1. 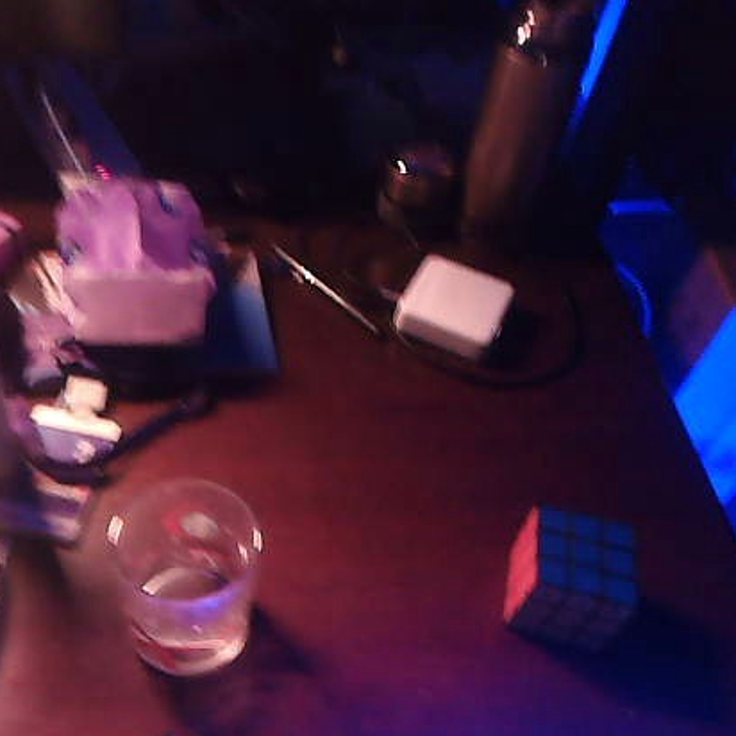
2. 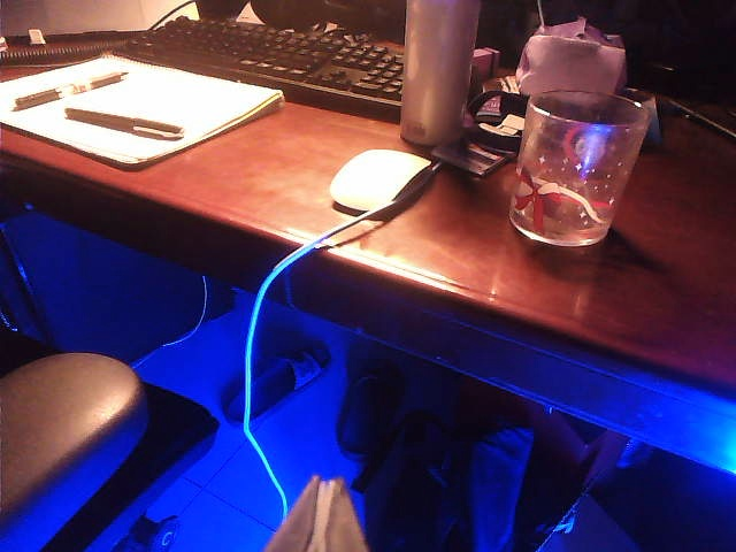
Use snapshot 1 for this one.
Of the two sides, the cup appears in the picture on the left.
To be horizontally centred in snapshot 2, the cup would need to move left.
